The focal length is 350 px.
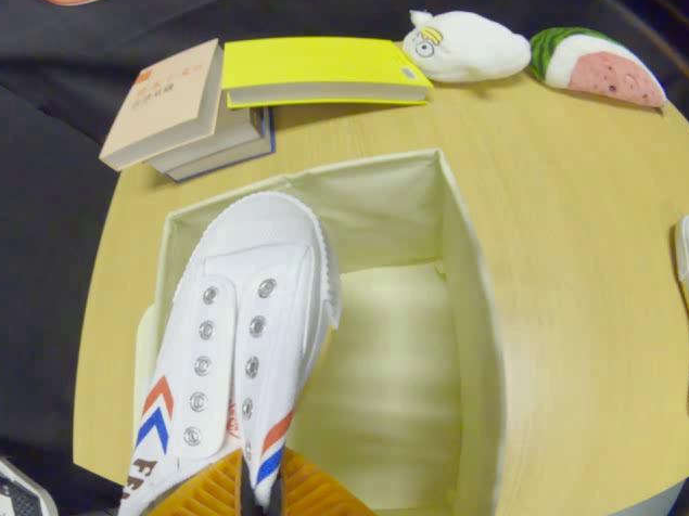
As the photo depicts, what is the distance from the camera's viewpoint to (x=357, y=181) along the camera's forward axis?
22.0 cm

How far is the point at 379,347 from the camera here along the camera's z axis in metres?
0.316

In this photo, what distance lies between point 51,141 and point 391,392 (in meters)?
0.920

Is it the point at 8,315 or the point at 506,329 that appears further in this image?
the point at 8,315

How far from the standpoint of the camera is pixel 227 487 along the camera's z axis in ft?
0.285

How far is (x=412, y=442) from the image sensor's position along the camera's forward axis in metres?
0.264

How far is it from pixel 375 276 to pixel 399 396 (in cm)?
13.2

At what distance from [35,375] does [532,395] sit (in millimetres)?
963

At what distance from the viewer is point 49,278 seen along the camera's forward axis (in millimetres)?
608

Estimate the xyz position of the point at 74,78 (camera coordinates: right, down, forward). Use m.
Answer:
(-0.542, -0.507, 0.499)

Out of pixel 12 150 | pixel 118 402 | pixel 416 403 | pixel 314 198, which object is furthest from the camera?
pixel 12 150

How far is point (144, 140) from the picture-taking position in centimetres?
34.8

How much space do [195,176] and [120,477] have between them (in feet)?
1.624

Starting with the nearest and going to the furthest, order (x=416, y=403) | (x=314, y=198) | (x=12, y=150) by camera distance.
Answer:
(x=314, y=198), (x=416, y=403), (x=12, y=150)

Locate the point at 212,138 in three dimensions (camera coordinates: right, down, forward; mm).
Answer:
(-152, -176, 387)

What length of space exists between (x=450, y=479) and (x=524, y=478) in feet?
0.261

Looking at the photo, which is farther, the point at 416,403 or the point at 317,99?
the point at 317,99

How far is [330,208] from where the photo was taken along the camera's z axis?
0.245m

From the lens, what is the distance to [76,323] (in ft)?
2.199

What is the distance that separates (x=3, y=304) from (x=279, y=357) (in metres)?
0.815

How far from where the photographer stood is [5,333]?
1.601 feet

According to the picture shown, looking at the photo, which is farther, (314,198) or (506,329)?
(506,329)

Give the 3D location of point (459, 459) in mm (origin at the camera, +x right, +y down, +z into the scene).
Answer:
(114, 190, 245)
